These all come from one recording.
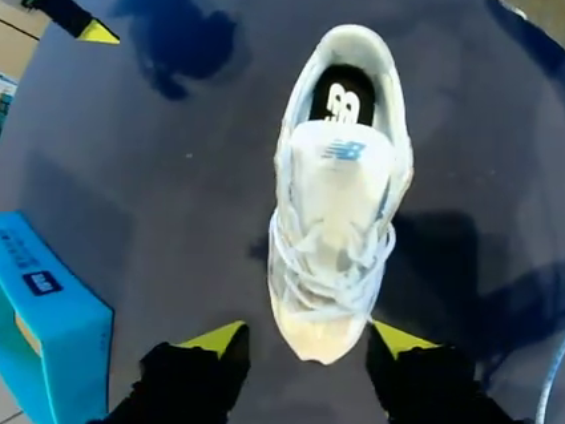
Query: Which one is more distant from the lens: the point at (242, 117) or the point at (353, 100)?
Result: The point at (242, 117).
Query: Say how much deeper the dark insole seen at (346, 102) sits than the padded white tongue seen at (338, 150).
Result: 2.2in.
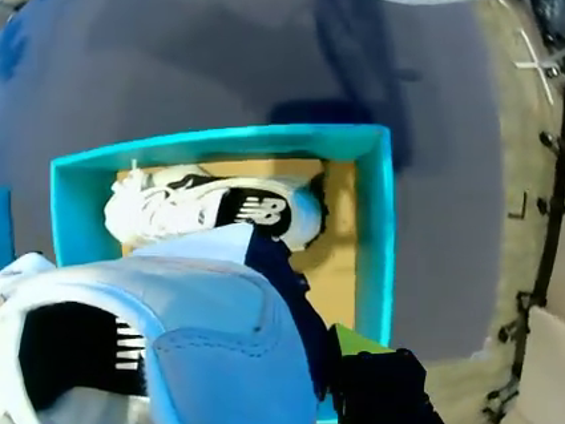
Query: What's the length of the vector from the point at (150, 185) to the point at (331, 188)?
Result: 8.9in.
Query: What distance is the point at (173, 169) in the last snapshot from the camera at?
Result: 13.6in.
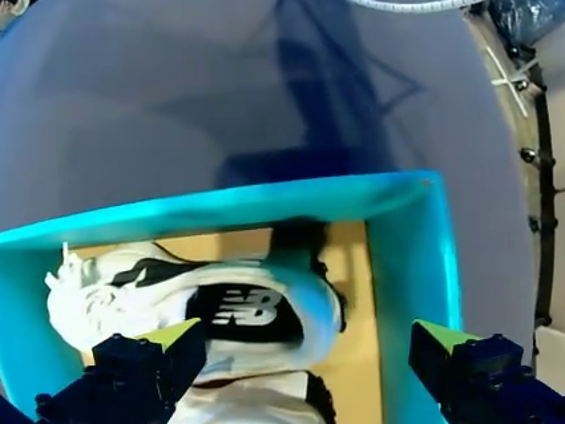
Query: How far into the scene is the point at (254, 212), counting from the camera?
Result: 6.4in.
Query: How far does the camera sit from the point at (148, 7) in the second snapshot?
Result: 14.6in.
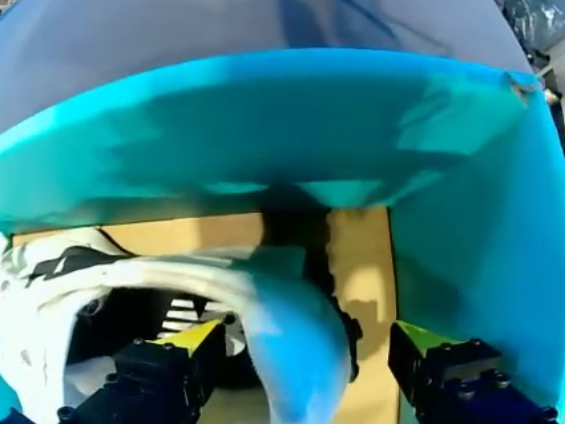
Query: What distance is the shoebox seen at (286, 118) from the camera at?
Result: 2.7in.
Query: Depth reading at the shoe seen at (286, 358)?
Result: 2.3in.
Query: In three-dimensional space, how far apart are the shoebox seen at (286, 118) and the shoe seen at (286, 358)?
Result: 2.2in.
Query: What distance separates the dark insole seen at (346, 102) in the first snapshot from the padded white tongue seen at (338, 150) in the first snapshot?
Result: 3.2in.
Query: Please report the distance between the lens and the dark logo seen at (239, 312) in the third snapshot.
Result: 8.4in.
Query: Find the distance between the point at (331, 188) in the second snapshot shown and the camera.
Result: 13.9in.
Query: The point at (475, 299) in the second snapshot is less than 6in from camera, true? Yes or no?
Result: No.
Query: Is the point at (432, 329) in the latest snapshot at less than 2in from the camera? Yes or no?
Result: No.
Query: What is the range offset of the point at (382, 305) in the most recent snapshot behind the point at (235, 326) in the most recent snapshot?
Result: 1.6in.
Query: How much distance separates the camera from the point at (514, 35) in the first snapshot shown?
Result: 9.0in.
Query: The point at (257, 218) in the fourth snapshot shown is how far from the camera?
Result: 7.2in.
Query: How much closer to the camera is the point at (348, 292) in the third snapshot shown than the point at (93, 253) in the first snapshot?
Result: 3.6in.
